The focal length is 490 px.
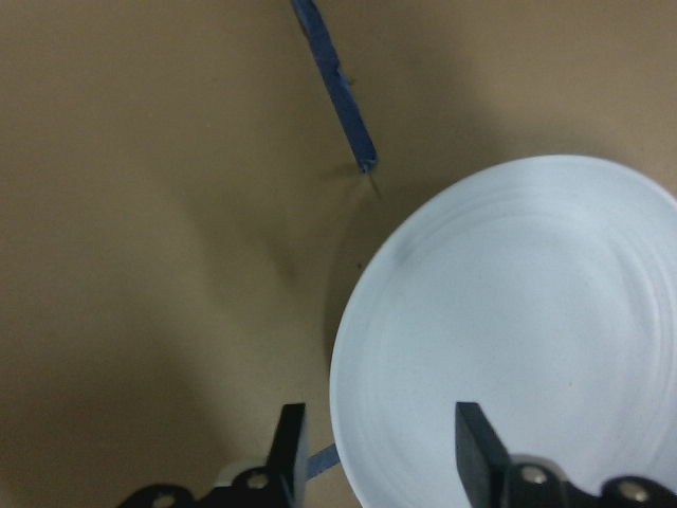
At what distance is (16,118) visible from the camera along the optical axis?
179 mm

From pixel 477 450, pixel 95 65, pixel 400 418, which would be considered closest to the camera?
pixel 477 450

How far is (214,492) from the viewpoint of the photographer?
11.2 centimetres

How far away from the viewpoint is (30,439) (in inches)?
7.66

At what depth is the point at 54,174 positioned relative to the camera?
18.5cm

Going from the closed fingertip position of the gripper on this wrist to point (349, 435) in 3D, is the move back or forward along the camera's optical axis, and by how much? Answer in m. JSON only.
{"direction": "forward", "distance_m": 0.049}

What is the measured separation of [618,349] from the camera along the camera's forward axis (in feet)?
0.858

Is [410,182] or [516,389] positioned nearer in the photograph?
[410,182]

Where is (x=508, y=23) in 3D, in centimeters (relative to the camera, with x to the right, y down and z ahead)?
(7.6, -10.6, 22.4)

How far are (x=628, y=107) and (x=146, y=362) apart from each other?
0.259 meters

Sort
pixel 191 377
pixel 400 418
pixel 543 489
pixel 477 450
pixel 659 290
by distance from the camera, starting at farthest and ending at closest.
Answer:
pixel 659 290
pixel 400 418
pixel 191 377
pixel 477 450
pixel 543 489

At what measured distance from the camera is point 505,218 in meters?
0.231

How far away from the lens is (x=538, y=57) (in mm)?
230

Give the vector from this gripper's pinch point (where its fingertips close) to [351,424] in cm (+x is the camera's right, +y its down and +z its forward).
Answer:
(-0.8, 1.5, 5.1)

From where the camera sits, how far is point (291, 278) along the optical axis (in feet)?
0.699

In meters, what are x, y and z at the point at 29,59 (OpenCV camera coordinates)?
(-0.114, -0.071, 0.177)

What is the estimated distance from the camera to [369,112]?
0.213 meters

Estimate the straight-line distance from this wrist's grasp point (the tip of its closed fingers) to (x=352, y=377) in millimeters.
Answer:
51

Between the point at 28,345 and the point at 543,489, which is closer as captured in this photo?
the point at 543,489

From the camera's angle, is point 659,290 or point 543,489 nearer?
point 543,489

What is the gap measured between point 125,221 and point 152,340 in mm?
49

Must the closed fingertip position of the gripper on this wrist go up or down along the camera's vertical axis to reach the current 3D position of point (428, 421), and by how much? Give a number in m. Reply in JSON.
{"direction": "down", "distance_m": 0.022}

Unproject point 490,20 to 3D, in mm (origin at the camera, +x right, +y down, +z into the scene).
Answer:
(67, -106, 222)

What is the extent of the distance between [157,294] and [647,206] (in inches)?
8.92

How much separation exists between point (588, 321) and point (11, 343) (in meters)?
0.264

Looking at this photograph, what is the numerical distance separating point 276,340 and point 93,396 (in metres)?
0.077

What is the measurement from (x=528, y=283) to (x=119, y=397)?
19.3 centimetres
